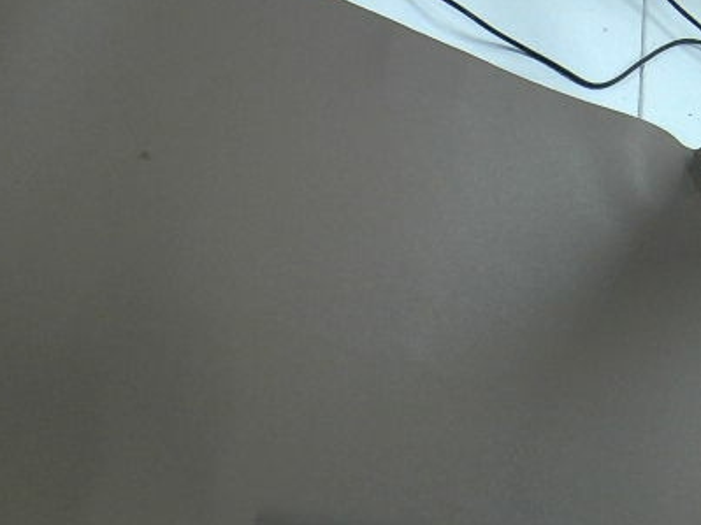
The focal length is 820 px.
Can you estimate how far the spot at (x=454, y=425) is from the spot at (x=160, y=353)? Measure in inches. Best guess: 4.3 in.
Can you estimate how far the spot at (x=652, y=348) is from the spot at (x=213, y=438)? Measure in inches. Best guess: 7.6 in.
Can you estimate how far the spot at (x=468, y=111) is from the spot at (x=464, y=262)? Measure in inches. Best guess: 3.1 in.
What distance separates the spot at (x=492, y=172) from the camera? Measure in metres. 0.361 m.
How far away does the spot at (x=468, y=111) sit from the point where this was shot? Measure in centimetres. That's 37.2 cm.
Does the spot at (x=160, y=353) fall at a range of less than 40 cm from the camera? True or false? true
